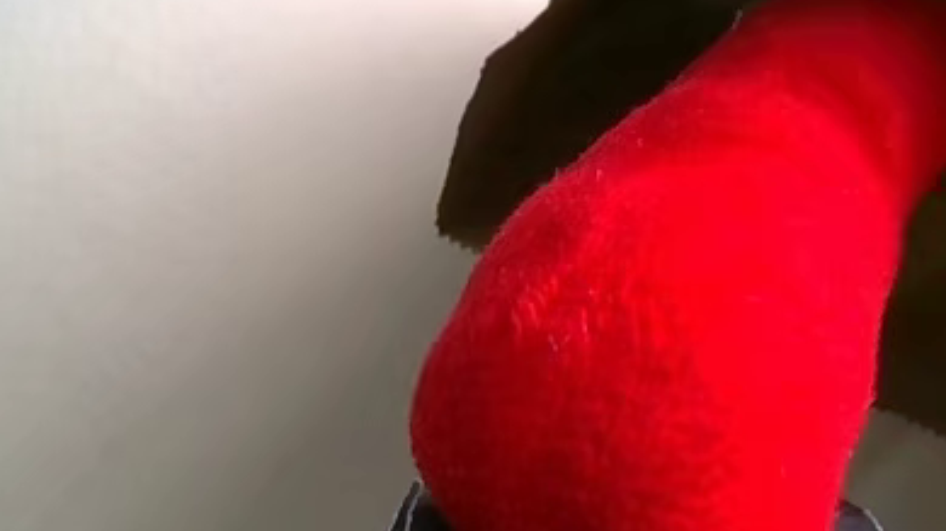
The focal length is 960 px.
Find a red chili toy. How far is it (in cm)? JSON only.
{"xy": [692, 406], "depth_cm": 6.0}
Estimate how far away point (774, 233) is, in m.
0.068
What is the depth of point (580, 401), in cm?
6.1
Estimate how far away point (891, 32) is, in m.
0.107
